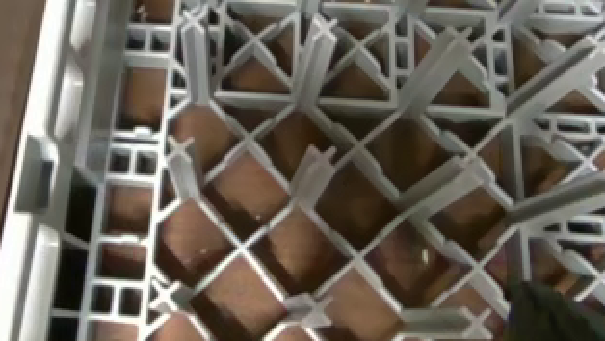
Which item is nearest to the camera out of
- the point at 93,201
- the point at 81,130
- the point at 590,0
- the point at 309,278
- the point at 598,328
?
the point at 598,328

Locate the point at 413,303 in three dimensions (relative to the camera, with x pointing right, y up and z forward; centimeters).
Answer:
(5.0, -6.2, 31.9)

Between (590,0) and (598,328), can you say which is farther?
(590,0)

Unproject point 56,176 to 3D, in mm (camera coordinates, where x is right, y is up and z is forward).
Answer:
(-98, -3, 239)

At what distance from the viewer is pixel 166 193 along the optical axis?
312 mm

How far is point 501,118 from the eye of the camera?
0.332 metres

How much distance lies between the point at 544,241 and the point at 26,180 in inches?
9.36

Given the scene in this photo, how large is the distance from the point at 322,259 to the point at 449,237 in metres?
0.063

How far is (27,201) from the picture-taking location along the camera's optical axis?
0.221m

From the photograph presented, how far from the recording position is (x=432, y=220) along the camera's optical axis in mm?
328

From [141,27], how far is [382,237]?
162 mm

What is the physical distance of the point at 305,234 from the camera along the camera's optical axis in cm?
31.9

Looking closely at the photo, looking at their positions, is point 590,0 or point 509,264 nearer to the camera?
point 509,264

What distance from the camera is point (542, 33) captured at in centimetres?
35.7

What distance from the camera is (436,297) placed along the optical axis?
317 millimetres

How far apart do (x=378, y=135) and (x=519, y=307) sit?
0.745 feet

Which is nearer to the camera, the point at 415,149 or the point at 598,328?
the point at 598,328

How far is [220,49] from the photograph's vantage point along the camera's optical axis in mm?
323

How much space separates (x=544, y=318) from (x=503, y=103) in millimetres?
252

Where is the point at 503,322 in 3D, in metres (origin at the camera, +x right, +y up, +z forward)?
(0.090, -0.069, 0.317)

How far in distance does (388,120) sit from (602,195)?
10.3 cm

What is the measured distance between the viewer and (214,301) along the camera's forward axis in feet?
1.009

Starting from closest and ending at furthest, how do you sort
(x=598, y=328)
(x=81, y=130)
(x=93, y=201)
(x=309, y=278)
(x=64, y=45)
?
(x=598, y=328)
(x=64, y=45)
(x=81, y=130)
(x=93, y=201)
(x=309, y=278)
